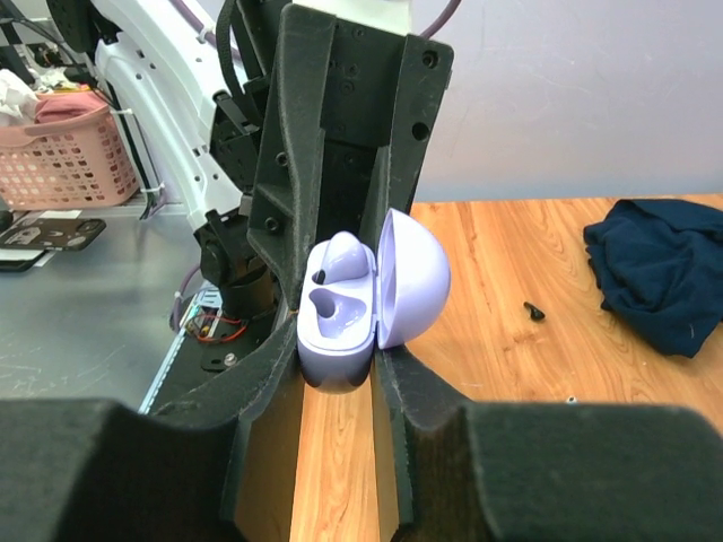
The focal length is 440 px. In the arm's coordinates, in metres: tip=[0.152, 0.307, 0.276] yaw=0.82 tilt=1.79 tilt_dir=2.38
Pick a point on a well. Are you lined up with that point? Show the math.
Well: at (323, 303)
Where the gripper would land if it went straight down: (339, 325)
Error right in the image ≈ -0.003 m
Error up in the image ≈ -0.016 m, after correcting for the viewing angle (in raw pixels, the point is above the landing spot)
Image right, in the arm's axes = (cos(yaw), sin(yaw)) = (cos(0.82), sin(0.82)) = (0.682, 0.731)
Image up, in the arm's axes = (-sin(yaw), cos(yaw)) = (-0.731, 0.682)
Move = error right × image right + error up × image up = -0.003 × (0.682, 0.731) + (-0.016) × (-0.731, 0.682) = (0.010, -0.013) m
Target = tip + move = (0.152, 0.307) + (0.010, -0.013) = (0.162, 0.294) m
Length of the move = √(0.010² + (-0.013)²) = 0.016 m
Lined up (within 0.02 m)? 0.016 < 0.02, so yes
